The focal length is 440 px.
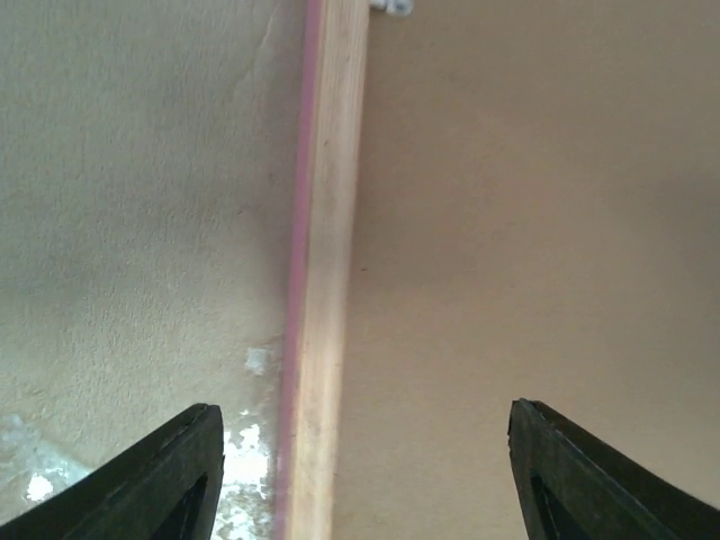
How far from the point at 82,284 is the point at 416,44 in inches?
5.15

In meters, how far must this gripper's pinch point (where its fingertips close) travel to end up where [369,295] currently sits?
0.063

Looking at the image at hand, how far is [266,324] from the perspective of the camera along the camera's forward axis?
0.487 feet

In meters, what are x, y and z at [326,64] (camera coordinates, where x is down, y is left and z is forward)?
(-0.069, 0.012, 0.147)

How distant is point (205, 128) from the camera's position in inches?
5.34

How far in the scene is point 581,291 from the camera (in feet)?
0.605

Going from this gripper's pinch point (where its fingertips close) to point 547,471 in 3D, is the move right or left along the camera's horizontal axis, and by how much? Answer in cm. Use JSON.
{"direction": "right", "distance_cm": 3.1}

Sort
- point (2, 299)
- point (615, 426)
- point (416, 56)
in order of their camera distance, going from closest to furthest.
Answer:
point (2, 299)
point (416, 56)
point (615, 426)

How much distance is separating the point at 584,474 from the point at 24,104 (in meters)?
0.156

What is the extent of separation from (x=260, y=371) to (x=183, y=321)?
0.100 feet

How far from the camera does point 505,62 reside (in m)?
0.160

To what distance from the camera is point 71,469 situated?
132 millimetres

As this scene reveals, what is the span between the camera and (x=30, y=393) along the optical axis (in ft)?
0.416

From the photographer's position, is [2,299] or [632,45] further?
[632,45]

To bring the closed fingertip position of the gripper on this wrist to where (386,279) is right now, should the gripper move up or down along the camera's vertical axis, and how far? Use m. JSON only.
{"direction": "up", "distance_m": 0.031}

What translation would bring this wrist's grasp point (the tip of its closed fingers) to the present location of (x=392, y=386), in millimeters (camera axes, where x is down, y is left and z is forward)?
(8, -10, 64)

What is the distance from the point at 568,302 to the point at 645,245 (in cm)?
4.9

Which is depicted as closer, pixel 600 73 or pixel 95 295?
pixel 95 295

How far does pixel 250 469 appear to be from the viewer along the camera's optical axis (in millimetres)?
152

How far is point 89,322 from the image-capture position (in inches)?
5.12

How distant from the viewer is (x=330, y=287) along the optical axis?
6.09 inches

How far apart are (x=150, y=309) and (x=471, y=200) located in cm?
11.6

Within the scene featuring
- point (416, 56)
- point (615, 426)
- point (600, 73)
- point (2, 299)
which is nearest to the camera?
point (2, 299)

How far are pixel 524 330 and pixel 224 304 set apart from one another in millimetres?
116

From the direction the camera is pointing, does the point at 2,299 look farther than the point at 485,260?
No

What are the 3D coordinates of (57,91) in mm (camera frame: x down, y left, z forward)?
(-50, 85, 121)

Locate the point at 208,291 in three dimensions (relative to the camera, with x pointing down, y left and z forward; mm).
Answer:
(7, 49, 141)
